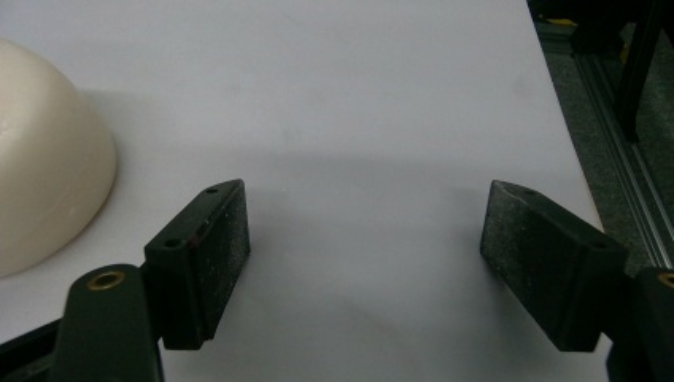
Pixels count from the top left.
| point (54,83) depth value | 91 mm |
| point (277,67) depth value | 140 mm |
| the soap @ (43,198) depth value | 85 mm |
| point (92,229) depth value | 106 mm |
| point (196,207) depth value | 75 mm |
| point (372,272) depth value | 102 mm |
